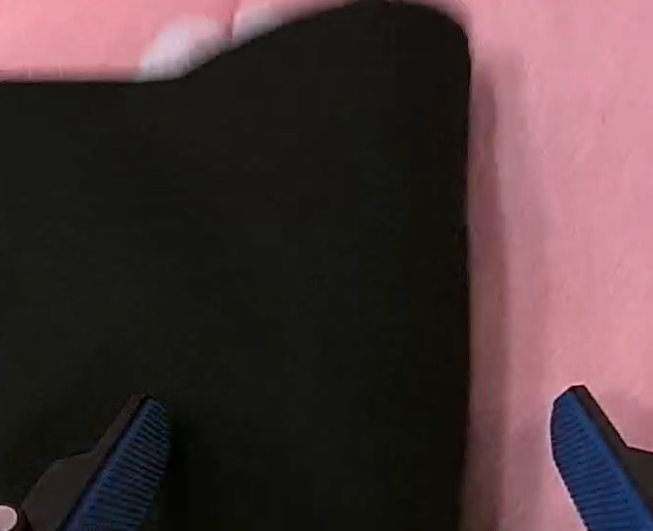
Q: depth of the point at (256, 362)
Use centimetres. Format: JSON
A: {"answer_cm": 13.4}
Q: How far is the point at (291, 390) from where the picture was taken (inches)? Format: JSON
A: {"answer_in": 5.1}
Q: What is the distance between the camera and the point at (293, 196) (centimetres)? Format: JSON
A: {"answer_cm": 14.4}
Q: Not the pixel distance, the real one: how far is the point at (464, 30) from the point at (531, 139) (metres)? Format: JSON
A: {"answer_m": 0.039}
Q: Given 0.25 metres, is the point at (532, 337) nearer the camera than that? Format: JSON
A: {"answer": true}
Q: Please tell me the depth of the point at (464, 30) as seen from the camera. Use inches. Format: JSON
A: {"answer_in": 6.3}
